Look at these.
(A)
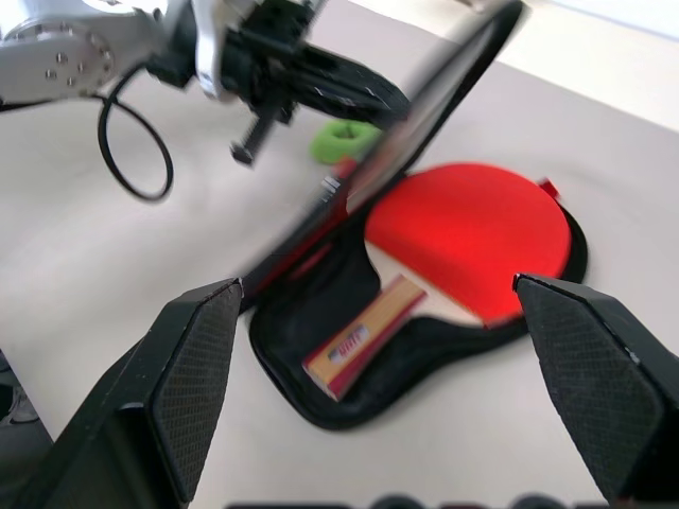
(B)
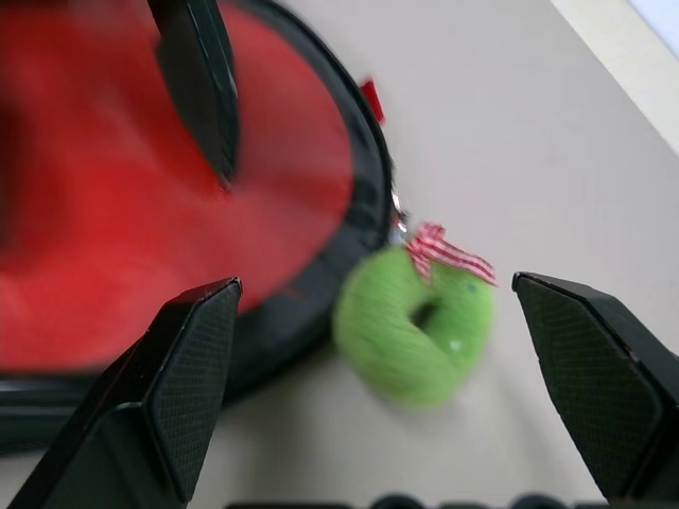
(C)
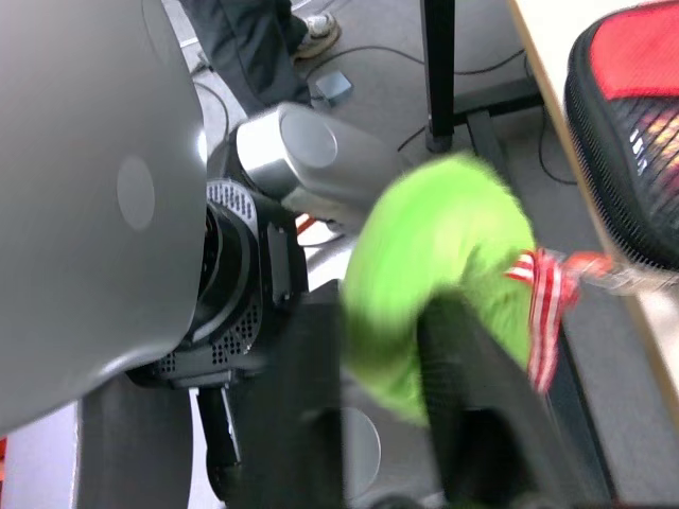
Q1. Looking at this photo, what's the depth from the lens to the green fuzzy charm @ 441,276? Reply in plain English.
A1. The distance between the lens and the green fuzzy charm @ 441,276 is 8.6 centimetres.

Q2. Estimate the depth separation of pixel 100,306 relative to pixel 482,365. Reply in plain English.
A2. The depth of pixel 100,306 exceeds that of pixel 482,365 by 3.0 centimetres.

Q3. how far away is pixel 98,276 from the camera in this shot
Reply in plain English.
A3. The camera sees pixel 98,276 at a depth of 9.6 centimetres.

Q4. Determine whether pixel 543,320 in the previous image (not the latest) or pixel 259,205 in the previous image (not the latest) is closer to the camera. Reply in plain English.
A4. Checking pixel 543,320 in the previous image (not the latest) against pixel 259,205 in the previous image (not the latest), the one with less depth is pixel 543,320 in the previous image (not the latest).

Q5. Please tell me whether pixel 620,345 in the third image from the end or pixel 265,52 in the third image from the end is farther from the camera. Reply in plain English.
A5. Given pixel 620,345 in the third image from the end and pixel 265,52 in the third image from the end, the farther one from the lens is pixel 265,52 in the third image from the end.

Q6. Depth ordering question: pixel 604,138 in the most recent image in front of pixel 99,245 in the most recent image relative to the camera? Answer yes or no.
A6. no

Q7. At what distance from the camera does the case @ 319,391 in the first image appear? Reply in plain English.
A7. The distance from the camera to the case @ 319,391 in the first image comes out to 26.9 centimetres.

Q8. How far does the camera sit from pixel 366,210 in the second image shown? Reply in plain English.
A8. The camera is separated from pixel 366,210 in the second image shown by 17.8 centimetres.

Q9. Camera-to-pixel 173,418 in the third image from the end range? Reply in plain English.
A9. Relative to the camera, pixel 173,418 in the third image from the end sits at a depth of 6.4 centimetres.

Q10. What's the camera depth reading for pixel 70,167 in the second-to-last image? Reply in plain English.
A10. Pixel 70,167 in the second-to-last image is at a depth of 13.1 centimetres.

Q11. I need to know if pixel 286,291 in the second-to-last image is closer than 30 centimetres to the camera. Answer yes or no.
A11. yes

